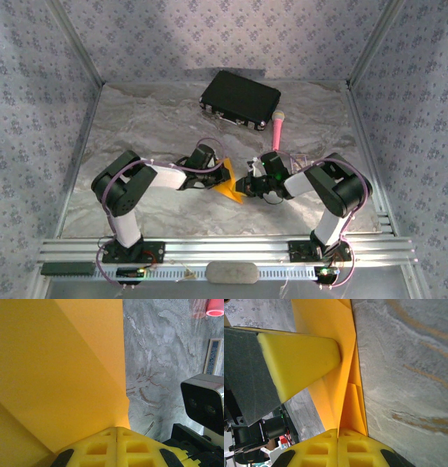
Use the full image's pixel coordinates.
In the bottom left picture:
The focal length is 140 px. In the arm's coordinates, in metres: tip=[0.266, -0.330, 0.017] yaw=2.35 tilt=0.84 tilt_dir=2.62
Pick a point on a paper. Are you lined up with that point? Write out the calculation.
Paper: at (59, 369)
Where the gripper would land if lowered vertically: (114, 434)
Offset right in the image ≈ -0.034 m
Offset up in the image ≈ 0.049 m
Image right, in the arm's axes = (cos(yaw), sin(yaw)) = (cos(2.35), sin(2.35)) = (-0.703, 0.711)
Image up, in the arm's axes = (-sin(yaw), cos(yaw)) = (-0.711, -0.703)
Move = offset right × image right + offset up × image up = -0.034 × (-0.703, 0.711) + 0.049 × (-0.711, -0.703) = (-0.011, -0.059) m
New position = tip + move = (0.266, -0.330) + (-0.011, -0.059) = (0.255, -0.389) m
Distance to move = √((-0.011)² + (-0.059)²) = 0.060 m
Lined up (within 0.02 m)? 0.060 ≥ 0.02, so no
